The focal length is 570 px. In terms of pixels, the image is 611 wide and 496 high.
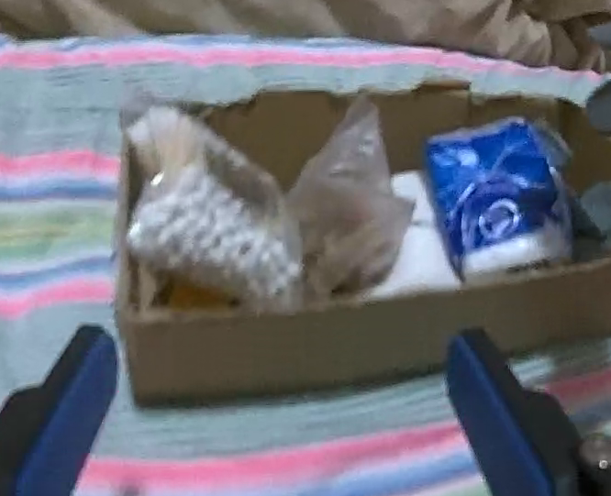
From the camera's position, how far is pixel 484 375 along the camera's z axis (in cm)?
10.3

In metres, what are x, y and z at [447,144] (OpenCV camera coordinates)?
(0.069, -0.049, 0.263)

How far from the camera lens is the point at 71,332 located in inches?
9.13

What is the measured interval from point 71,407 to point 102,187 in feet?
0.702

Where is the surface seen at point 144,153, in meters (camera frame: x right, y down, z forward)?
(-0.063, -0.036, 0.211)

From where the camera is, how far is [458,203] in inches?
9.77

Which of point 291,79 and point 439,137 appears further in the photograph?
point 291,79

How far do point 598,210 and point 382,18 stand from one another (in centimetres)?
21.0

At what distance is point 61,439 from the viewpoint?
0.289 ft

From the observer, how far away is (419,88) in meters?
0.275

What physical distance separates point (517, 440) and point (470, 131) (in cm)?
20.4

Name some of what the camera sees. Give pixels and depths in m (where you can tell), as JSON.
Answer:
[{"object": "blue packet", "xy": [501, 189], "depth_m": 0.246}, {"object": "clear plastic bag", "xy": [355, 199]}, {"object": "cardboard box", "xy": [372, 346], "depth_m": 0.206}]

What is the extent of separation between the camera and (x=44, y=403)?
0.292 ft

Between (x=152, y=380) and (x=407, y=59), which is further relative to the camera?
(x=407, y=59)

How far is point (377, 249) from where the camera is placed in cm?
23.4

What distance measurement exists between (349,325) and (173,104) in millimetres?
132

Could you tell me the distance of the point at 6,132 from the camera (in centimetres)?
28.7

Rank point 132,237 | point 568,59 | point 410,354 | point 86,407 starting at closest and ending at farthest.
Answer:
point 86,407, point 132,237, point 410,354, point 568,59
